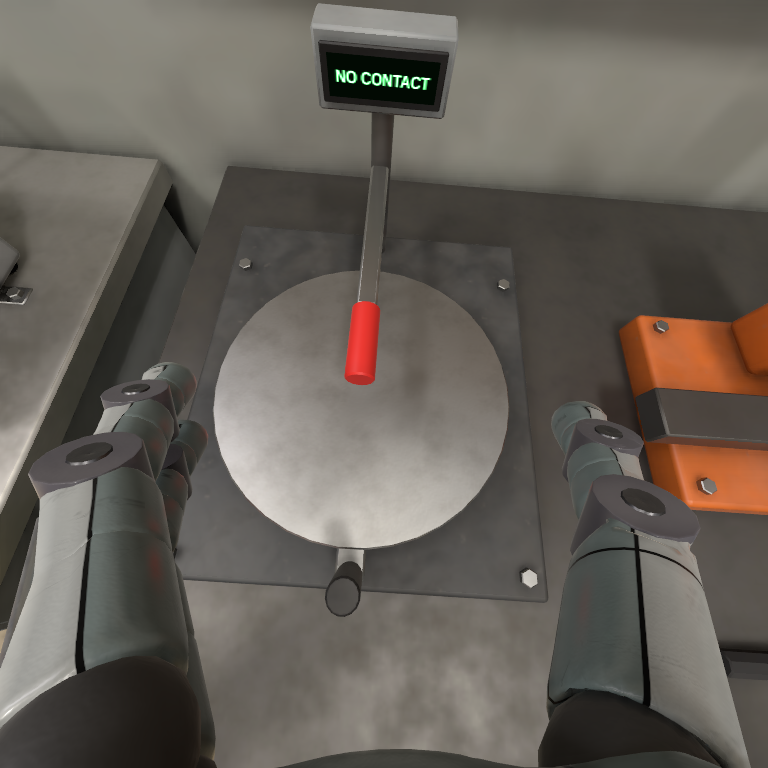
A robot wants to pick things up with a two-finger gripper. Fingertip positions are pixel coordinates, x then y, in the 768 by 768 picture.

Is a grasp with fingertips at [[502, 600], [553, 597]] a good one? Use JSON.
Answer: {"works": false, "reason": "misses"}

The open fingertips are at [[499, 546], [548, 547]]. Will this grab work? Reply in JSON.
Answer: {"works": false, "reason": "misses"}

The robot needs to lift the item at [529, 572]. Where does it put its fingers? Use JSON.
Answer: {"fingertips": [[506, 576], [545, 577]]}

